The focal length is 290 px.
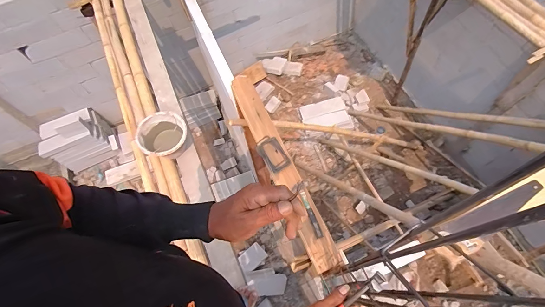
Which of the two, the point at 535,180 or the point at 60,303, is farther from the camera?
the point at 535,180

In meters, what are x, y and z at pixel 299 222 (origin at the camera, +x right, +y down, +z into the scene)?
(0.038, 0.097, 0.407)

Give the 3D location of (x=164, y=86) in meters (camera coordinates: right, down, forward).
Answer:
(-0.665, -0.409, 1.770)

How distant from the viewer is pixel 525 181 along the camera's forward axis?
1088 millimetres

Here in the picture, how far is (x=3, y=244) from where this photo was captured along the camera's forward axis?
0.20 m

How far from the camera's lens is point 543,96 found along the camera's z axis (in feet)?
6.87

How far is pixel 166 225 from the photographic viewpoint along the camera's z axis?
0.39 meters

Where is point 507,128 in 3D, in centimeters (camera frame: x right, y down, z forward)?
(167.5, -18.0, 205.4)

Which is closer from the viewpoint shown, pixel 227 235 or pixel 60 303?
pixel 60 303

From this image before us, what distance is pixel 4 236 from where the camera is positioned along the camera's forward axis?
21.2 cm

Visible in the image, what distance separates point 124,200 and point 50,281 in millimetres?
201

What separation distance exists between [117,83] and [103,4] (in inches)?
33.05

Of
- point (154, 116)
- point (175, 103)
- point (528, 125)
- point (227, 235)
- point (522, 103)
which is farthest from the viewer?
point (522, 103)

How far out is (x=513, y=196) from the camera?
3.569 ft

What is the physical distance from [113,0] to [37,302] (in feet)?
8.26

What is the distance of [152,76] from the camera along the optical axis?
178.0cm

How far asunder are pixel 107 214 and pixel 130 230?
37 millimetres

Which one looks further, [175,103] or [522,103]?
[522,103]

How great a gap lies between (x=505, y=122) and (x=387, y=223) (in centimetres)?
115.4

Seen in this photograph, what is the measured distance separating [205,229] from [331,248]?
2.507 feet

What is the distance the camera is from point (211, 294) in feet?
1.20

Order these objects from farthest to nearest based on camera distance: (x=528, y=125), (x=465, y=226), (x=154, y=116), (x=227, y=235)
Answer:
(x=528, y=125)
(x=154, y=116)
(x=465, y=226)
(x=227, y=235)

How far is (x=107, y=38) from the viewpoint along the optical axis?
189.7 centimetres
